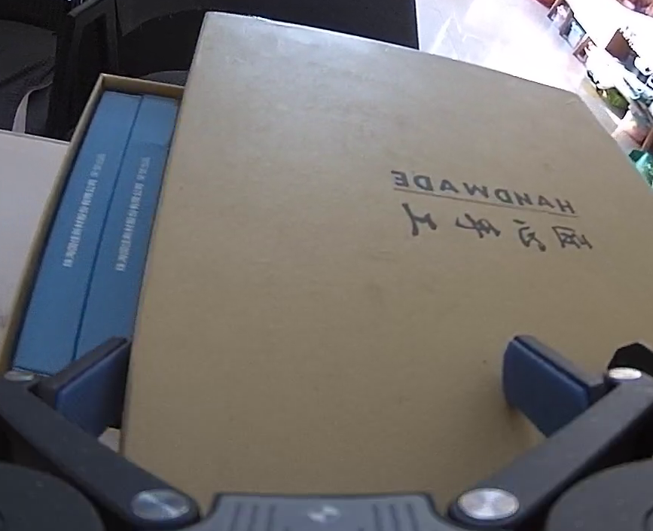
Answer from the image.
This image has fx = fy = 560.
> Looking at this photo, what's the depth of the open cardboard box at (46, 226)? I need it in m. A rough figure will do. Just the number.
0.23
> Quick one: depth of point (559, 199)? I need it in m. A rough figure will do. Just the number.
0.23
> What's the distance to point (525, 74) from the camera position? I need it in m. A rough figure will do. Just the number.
2.47
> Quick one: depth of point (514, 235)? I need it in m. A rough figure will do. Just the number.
0.20
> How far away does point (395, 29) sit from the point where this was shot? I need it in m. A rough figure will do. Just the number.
0.82
